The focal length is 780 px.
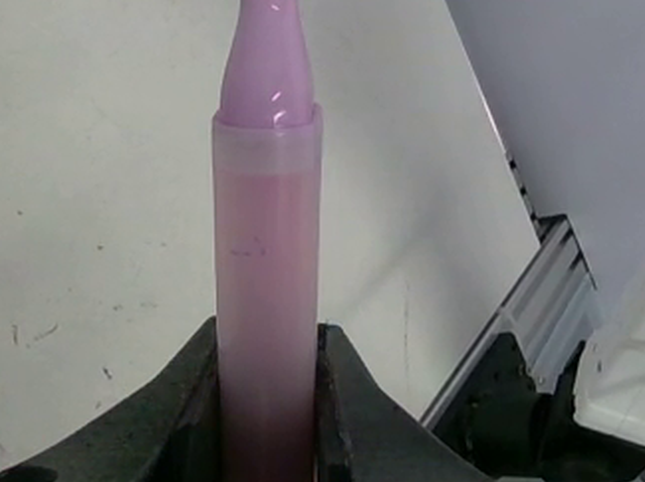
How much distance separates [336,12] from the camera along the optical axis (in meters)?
0.57

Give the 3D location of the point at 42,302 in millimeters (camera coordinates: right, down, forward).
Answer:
(-132, 29, 365)

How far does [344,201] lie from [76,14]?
22.2cm

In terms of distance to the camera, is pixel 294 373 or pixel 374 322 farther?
pixel 374 322

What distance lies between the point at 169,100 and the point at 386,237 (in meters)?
0.20

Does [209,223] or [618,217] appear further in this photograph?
[618,217]

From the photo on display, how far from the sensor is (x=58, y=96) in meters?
0.39

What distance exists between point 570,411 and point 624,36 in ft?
1.18

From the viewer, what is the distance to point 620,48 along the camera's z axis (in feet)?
2.28

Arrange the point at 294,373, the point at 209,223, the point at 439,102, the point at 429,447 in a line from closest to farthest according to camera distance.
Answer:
the point at 429,447
the point at 294,373
the point at 209,223
the point at 439,102

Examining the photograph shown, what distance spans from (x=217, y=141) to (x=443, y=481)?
5.1 cm

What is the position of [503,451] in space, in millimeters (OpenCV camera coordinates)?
(131, 153, 563)

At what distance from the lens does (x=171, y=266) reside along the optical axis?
424 millimetres

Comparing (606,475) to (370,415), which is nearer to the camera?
(370,415)

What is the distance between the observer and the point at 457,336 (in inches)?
24.72

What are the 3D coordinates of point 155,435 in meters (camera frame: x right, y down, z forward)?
(-0.019, 0.022, 0.088)

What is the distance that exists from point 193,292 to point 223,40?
160 mm

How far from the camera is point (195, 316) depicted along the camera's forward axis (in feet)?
1.42

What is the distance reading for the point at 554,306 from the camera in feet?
2.47

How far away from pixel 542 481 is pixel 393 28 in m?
0.36

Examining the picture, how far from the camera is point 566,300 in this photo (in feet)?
2.55

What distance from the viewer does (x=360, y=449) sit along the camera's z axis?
86 mm

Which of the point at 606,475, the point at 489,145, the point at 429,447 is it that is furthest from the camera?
the point at 489,145
